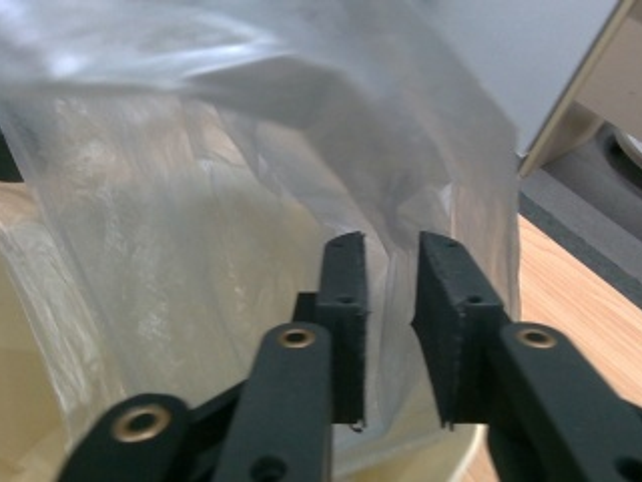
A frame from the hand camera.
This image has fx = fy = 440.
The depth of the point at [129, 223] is 15.5 cm.
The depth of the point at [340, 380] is 7.7 cm.
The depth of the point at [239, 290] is 16.3 cm.
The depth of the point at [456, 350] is 7.5 cm.
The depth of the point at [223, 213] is 16.0 cm.
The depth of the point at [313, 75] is 14.2 cm.
